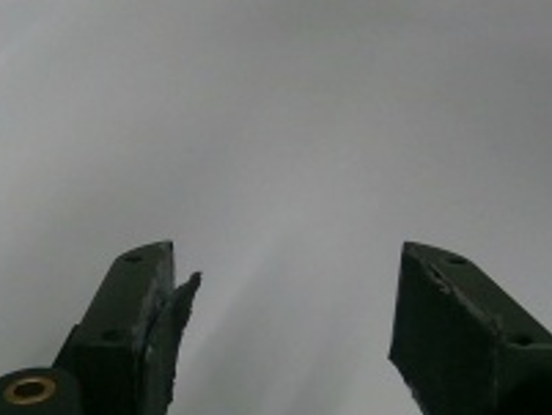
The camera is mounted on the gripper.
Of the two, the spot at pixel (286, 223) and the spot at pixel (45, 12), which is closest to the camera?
spot at pixel (286, 223)
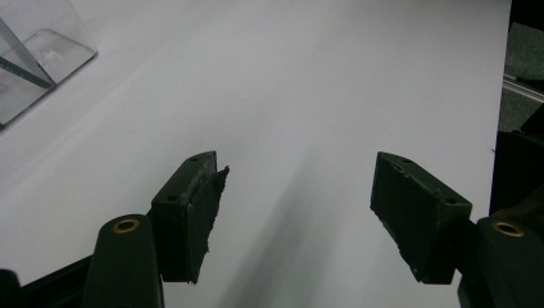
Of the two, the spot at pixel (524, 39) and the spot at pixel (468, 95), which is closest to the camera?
spot at pixel (468, 95)
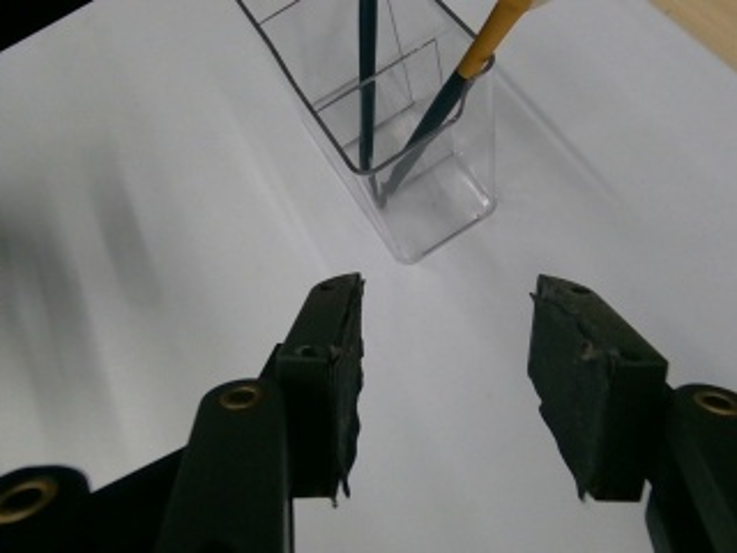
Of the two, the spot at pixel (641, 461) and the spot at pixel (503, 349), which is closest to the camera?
spot at pixel (641, 461)
